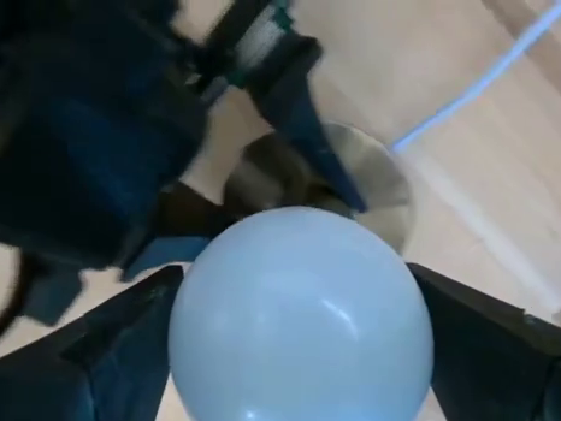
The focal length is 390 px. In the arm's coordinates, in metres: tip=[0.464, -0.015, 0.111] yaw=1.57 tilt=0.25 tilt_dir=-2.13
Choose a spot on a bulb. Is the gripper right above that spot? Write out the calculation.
Bulb: at (299, 320)
Spot straight below the gripper: (298, 283)
Error right in the picture ≈ 0.004 m
Error up in the picture ≈ 0.006 m, ignoring height (the point only appears below the landing spot because of the viewpoint)
Picture right, in the arm's axes = (cos(yaw), sin(yaw)) = (cos(1.57), sin(1.57)) = (0.001, 1.000)
Picture up, in the arm's axes = (-sin(yaw), cos(yaw)) = (-1.000, 0.001)
Move = error right × picture right + error up × picture up = 0.004 × (0.001, 1.000) + 0.006 × (-1.000, 0.001) = (-0.006, 0.004) m
New position = tip + move = (0.464, -0.015) + (-0.006, 0.004) = (0.458, -0.011) m
Distance to move = √((-0.006)² + 0.004²) = 0.007 m
Lined up (within 0.02 m)? 0.007 < 0.02, so yes
